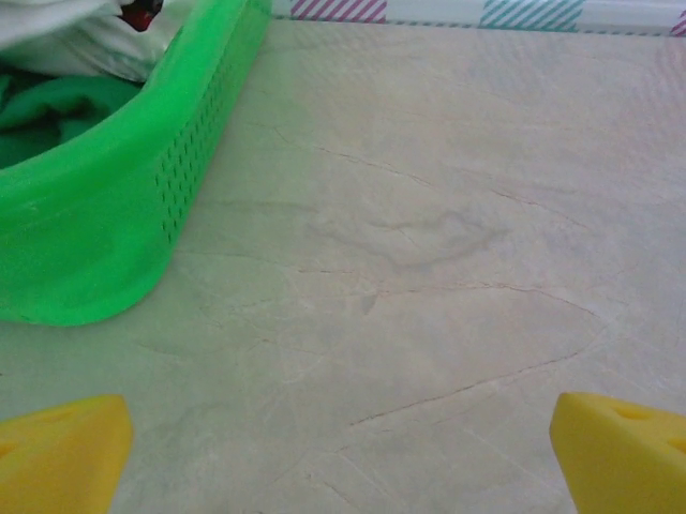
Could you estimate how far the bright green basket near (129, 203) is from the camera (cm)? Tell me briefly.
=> Around 12.9 centimeters.
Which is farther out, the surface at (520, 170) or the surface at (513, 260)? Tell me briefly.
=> That would be the surface at (520, 170).
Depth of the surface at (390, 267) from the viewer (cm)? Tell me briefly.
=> Looks like 19.5 centimeters.
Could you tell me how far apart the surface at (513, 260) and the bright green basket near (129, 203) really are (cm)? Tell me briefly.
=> ~16.5 centimeters
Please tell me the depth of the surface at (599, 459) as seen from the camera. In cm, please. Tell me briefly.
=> Estimated at 7.8 centimeters.
